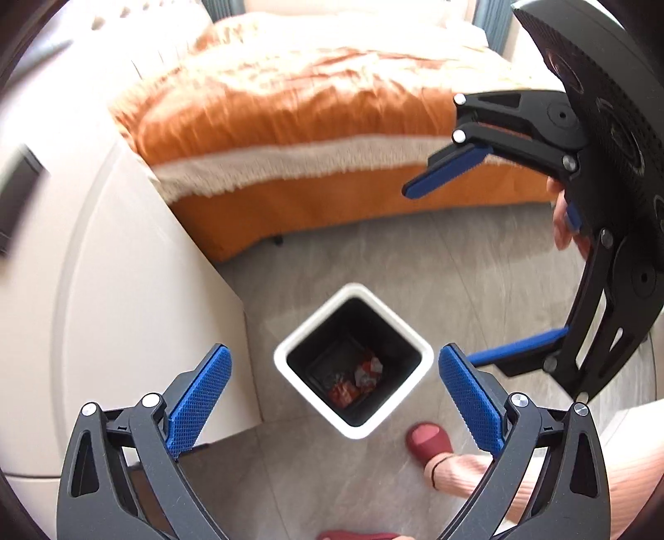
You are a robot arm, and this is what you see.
| which nearer the point at (130,311) vs the point at (302,218) | point at (130,311) |
| the point at (130,311) distance from the point at (422,336) (mm) | 711 |
| nearer of the point at (352,184) and the point at (422,336) | point at (352,184) |
| the point at (318,430) distance from viewpoint (mm) | 598 |
